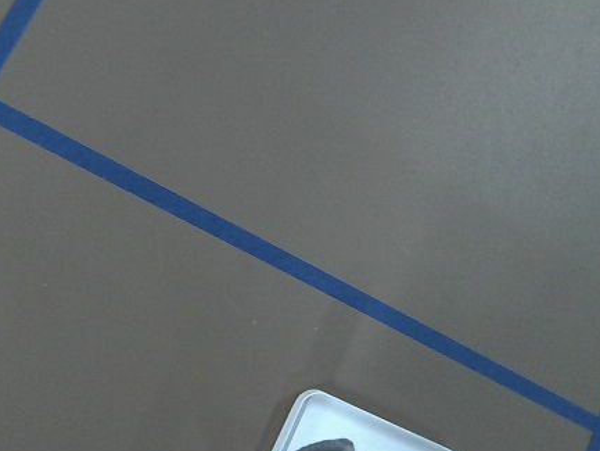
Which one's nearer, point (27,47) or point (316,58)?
Point (27,47).

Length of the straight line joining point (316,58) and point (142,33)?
3.6 in.

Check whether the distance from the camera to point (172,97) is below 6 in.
No.

